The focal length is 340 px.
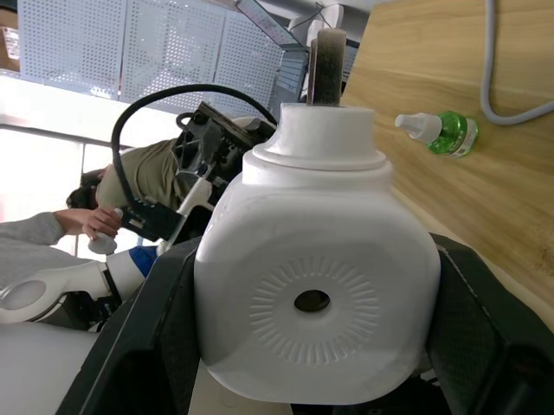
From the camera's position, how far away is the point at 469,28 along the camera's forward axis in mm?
377

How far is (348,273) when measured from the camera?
0.241 feet

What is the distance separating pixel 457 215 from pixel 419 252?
329 mm

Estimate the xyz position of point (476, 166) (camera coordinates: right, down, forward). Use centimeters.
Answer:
(20.7, -4.5, 34.1)

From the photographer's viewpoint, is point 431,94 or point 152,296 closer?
point 152,296

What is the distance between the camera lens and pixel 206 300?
0.07 m

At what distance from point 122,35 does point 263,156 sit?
5.404ft

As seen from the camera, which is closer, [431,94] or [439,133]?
[439,133]

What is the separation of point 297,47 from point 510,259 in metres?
0.92

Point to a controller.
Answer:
(103, 245)

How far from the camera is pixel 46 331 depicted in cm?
29.3

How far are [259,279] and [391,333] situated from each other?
34 millimetres

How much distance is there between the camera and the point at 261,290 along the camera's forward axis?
2.94 inches

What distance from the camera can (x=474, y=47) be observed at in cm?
36.5

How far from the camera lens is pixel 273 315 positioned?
3.06 inches

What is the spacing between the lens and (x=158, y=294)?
0.07 meters

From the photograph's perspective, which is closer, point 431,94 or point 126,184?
point 126,184

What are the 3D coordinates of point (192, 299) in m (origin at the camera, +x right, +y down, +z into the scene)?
(-0.018, 0.020, 0.076)
